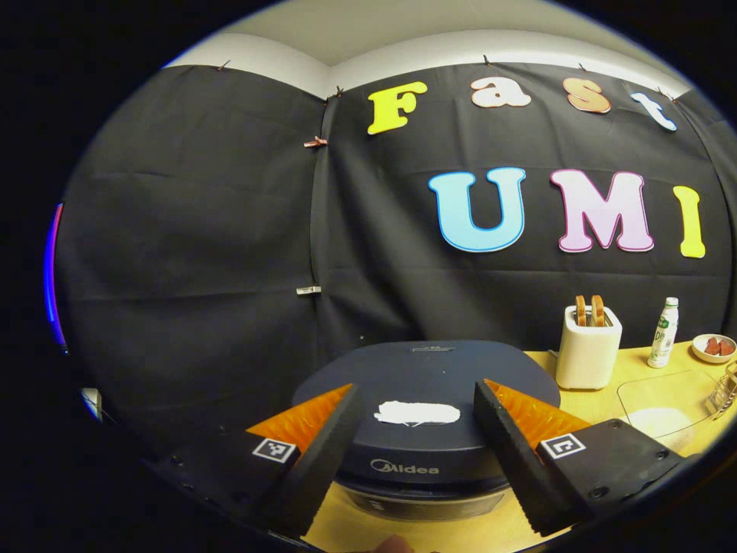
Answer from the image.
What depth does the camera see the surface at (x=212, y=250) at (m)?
0.668 m

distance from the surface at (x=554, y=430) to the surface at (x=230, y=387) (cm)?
87.1 cm

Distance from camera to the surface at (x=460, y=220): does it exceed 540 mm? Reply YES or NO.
YES

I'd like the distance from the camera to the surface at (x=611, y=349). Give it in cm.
27.8 cm

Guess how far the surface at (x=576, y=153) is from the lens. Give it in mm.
486 mm

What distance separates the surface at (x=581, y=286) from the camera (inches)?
21.1 in

